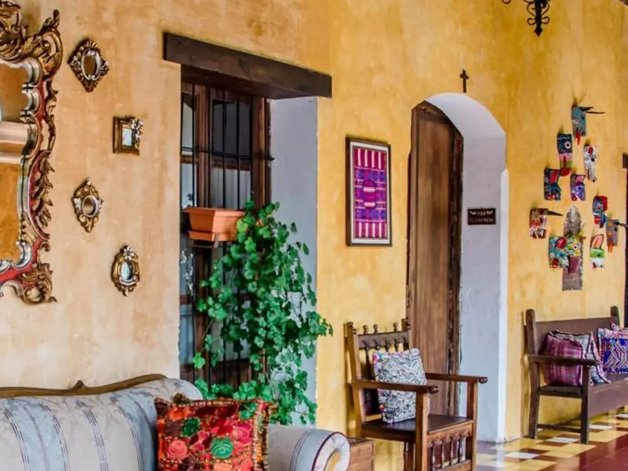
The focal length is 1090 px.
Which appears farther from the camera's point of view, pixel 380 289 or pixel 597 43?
pixel 597 43

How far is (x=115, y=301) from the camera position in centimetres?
498

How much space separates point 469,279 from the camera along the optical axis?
8.59 m

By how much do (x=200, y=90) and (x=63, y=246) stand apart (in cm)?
153

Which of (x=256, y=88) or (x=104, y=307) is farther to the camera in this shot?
(x=256, y=88)

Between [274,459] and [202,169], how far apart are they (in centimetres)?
184

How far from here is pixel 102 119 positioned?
4.93 metres

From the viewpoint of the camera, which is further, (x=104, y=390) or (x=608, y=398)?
(x=608, y=398)

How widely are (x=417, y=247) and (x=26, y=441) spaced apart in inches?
173

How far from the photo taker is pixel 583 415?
850cm

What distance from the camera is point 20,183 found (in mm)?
4469

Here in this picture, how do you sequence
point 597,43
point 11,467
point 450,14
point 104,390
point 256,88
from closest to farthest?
point 11,467 < point 104,390 < point 256,88 < point 450,14 < point 597,43

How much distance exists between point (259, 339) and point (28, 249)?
1.57 meters

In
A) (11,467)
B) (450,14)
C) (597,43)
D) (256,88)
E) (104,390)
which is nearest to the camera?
(11,467)

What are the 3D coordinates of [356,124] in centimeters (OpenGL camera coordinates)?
(25, 67, -671)

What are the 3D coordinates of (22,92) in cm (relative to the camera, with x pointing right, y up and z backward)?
(-120, 59, -446)

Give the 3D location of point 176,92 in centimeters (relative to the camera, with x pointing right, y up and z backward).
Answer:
(-68, 70, -538)

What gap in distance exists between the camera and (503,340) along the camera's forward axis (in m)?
8.49

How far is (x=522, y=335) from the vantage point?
350 inches

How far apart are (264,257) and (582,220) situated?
500 centimetres

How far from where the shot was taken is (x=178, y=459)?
452 centimetres

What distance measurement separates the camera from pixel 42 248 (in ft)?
15.0

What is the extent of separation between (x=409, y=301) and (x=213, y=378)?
2293mm
